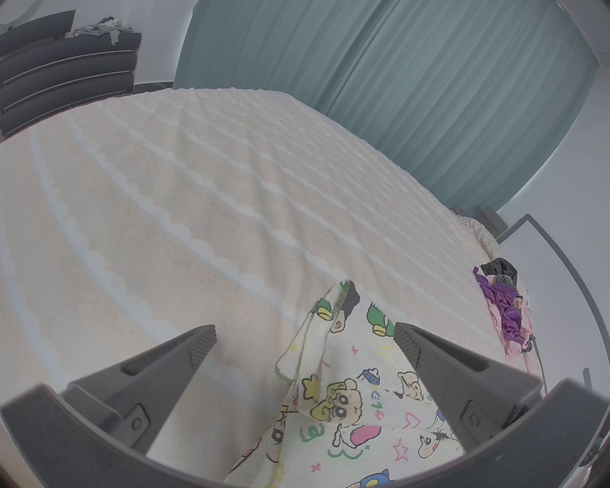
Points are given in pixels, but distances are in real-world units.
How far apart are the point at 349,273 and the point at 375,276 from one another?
5.0 cm

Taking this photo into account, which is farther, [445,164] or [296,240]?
[445,164]

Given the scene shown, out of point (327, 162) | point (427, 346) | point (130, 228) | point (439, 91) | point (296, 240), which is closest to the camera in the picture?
point (427, 346)

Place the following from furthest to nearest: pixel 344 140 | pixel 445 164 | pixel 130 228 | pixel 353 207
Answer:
pixel 445 164
pixel 344 140
pixel 353 207
pixel 130 228

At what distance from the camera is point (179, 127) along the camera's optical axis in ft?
0.87

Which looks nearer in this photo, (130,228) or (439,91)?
(130,228)

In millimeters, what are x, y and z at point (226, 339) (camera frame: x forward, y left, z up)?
(131, 60, -73)

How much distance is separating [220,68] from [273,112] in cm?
133.5

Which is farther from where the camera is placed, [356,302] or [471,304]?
[471,304]

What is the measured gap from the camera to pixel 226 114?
38.7cm

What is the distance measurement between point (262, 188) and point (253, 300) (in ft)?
0.55

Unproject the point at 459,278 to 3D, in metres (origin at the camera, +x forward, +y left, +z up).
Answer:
(0.442, -0.436, -0.101)

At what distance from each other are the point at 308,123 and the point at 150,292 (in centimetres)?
75.1

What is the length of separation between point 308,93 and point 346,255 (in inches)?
56.40

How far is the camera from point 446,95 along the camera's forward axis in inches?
34.73

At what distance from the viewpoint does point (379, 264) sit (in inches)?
11.38

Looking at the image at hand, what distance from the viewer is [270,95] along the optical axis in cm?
76.6

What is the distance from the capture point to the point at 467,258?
0.62 metres

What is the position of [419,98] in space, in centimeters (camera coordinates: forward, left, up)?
(96.7, -78.8, 98.6)

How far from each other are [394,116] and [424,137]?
271 mm

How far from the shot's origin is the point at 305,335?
163 millimetres

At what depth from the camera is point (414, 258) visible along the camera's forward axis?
1.186 feet

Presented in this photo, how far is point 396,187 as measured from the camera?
0.65 metres
